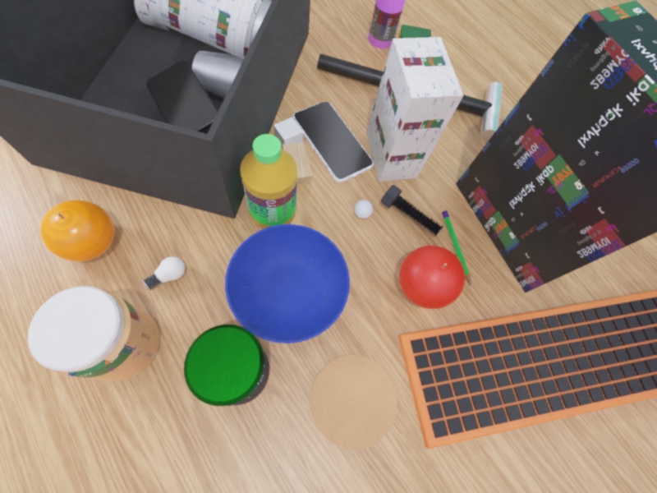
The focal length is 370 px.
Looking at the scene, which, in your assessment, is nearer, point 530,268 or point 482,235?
point 530,268

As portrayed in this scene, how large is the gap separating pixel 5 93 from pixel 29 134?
0.075 meters

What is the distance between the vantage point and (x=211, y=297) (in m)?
0.475

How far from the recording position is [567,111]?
37.1 centimetres

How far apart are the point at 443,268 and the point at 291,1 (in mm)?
421

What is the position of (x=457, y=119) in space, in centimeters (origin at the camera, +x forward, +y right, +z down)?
(63.4, 22.3, -21.9)

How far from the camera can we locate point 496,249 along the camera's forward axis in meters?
0.542

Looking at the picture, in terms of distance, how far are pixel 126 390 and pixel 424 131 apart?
1.560 feet

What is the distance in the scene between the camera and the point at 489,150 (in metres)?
0.487

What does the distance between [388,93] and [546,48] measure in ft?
1.547

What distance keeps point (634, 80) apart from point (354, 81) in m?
0.425

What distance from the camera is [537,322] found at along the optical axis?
486 millimetres

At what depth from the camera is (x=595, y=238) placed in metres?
0.390

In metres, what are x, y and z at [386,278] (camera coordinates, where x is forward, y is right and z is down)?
(0.508, 0.080, 0.044)

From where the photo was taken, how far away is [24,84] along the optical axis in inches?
18.60

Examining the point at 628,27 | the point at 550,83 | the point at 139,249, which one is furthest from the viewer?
the point at 139,249

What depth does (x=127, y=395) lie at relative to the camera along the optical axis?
0.422m

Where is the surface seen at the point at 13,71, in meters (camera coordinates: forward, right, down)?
(0.454, -0.389, -0.216)

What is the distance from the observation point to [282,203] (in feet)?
1.502

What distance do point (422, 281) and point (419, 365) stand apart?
0.341 feet

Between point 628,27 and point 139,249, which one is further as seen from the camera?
point 139,249

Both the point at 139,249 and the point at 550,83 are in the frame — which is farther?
the point at 139,249

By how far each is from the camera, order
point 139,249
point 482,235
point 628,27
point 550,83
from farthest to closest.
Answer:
point 482,235 > point 139,249 > point 550,83 > point 628,27
